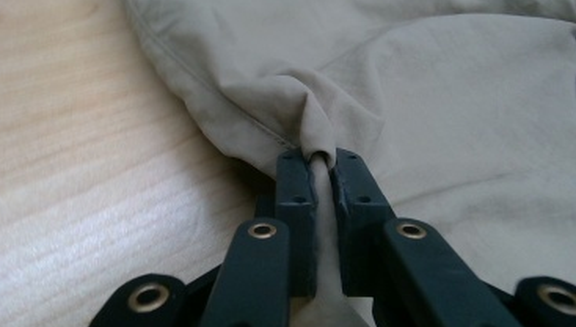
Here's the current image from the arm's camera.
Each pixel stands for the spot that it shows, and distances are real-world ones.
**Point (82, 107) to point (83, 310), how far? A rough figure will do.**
3 in.

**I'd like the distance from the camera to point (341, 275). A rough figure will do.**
3 in.

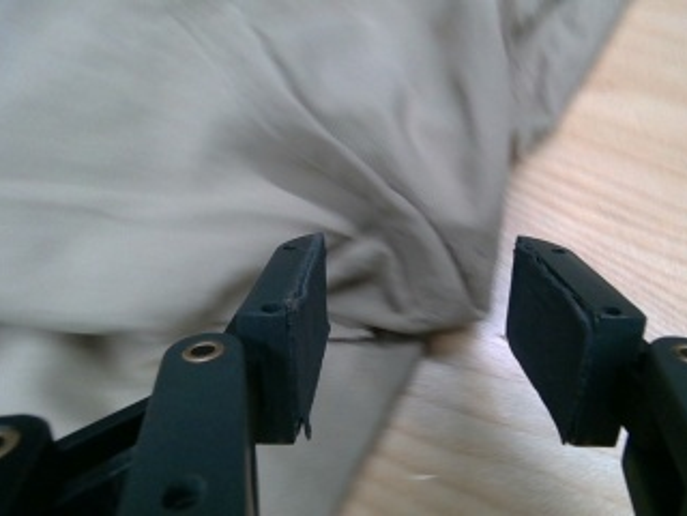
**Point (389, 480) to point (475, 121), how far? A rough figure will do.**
5 in.

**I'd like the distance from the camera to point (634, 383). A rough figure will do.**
3 in.

